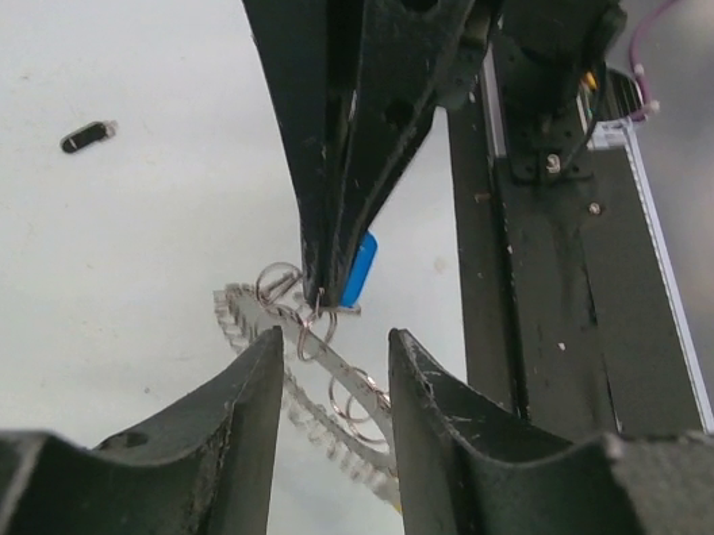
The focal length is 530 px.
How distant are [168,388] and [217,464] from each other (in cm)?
37.0

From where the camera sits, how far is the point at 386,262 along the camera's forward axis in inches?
17.95

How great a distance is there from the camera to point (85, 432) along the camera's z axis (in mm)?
396

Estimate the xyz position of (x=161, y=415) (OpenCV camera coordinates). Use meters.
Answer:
(-0.032, 0.024, 0.085)

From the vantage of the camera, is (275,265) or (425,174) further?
(425,174)

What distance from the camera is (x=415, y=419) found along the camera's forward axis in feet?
0.328

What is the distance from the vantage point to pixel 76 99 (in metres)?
0.564

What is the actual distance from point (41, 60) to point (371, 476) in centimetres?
58.3

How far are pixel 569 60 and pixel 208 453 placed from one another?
17.68 inches

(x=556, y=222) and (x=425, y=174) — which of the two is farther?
(x=425, y=174)

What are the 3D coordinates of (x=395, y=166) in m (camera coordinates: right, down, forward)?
(0.011, -0.029, 0.153)

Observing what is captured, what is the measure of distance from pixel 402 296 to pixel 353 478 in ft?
0.489

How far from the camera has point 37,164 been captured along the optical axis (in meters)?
0.524

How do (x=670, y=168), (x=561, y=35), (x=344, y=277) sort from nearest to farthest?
(x=344, y=277), (x=561, y=35), (x=670, y=168)

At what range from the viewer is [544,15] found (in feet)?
1.329

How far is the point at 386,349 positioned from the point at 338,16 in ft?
1.062

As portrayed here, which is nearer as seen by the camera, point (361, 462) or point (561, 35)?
point (361, 462)

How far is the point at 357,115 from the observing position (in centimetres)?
13.8

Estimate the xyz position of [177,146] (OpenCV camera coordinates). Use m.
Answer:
(-0.179, -0.121, 0.524)

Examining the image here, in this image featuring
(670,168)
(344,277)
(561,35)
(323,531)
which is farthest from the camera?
(670,168)

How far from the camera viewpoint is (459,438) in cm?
7.5

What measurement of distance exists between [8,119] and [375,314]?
454 millimetres

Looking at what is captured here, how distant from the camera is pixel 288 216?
1.570 ft
